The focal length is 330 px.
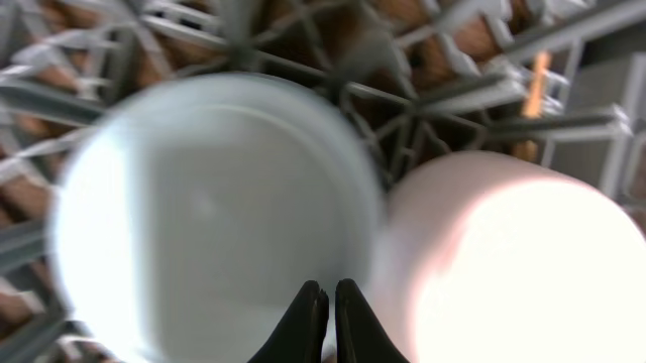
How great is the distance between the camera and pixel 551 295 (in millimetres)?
116

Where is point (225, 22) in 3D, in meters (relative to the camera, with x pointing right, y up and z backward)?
(-0.052, 0.083, -0.169)

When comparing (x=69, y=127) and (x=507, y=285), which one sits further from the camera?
(x=69, y=127)

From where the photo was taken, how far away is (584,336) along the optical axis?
11.7 cm

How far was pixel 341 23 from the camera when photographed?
186mm

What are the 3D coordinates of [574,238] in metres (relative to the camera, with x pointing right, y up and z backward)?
(0.089, -0.020, -0.116)

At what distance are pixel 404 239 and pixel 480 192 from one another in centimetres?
3.2

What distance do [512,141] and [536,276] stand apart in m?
0.10

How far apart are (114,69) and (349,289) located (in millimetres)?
159

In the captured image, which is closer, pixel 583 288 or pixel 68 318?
pixel 583 288

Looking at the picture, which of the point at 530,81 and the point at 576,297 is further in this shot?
the point at 530,81

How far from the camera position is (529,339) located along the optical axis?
11.6 centimetres

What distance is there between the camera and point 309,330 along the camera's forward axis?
0.07 meters

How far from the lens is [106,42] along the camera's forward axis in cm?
15.9

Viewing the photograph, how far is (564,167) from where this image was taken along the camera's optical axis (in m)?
0.20

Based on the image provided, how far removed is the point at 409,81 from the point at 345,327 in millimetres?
165

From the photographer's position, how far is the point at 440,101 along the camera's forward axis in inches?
6.59
